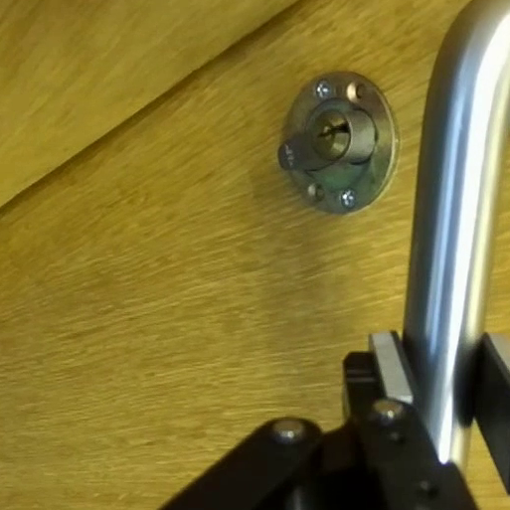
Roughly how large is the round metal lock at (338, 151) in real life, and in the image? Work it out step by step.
True size ≈ 4.8 cm
Opposite edges: (323, 210), (358, 75)
Size in the image = √((358 − 323)² + (210 − 75)²) = 139 px
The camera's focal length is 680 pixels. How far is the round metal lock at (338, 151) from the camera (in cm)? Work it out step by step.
Distance = focal length × true size ÷ size in the image = 680 × 4.8 ÷ 139 = 23.5 cm
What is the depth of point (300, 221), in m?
0.257
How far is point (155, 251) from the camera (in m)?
0.317
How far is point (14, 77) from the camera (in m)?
0.230
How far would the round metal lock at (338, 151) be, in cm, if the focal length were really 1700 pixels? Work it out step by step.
Distance = focal length × true size ÷ size in the image = 1700 × 4.8 ÷ 139 = 58.7 cm
